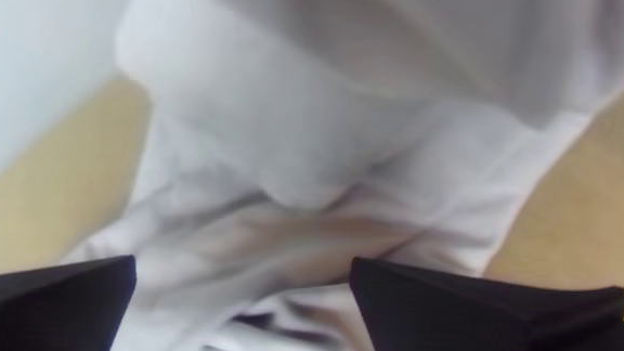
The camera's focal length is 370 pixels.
am i right that pixel column 11, row 21 is further from camera than pixel column 458, row 319
A) Yes
B) No
A)
Can you tell how far pixel column 20, row 10 is from the camera?
A) 65.9 cm
B) 33.3 cm
B)
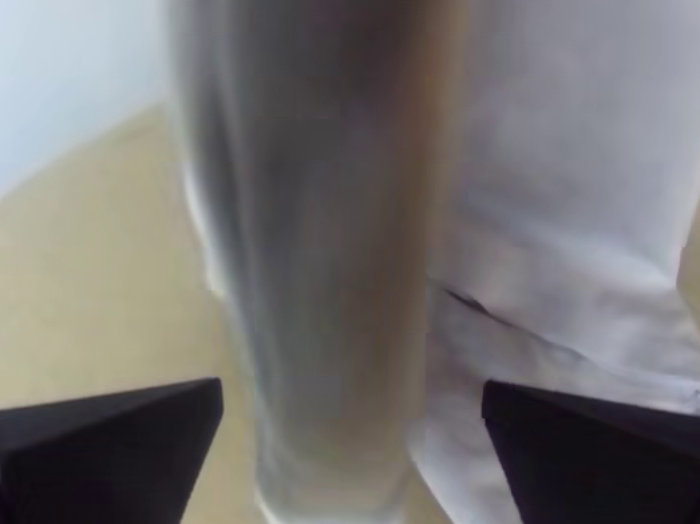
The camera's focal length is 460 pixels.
am i right that pixel column 383, row 516 is further from camera than pixel column 181, row 463
A) No
B) Yes
B)
Can you tell how far pixel column 596, row 448 is from the camera?
A) 11.5 cm
B) 6.0 cm
B)
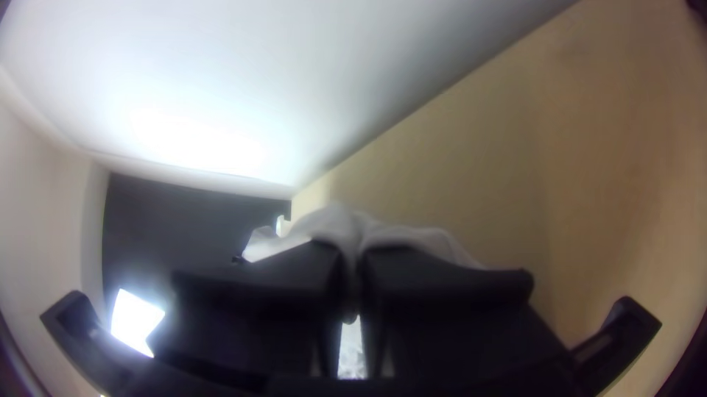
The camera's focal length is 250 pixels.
am i right that pixel column 540, row 238 is further from camera than pixel column 378, row 17
A) No
B) Yes
A)
Can you tell how far pixel column 270, row 204 is from the camera?
A) 320.6 cm
B) 576.8 cm
C) 178.2 cm
C)
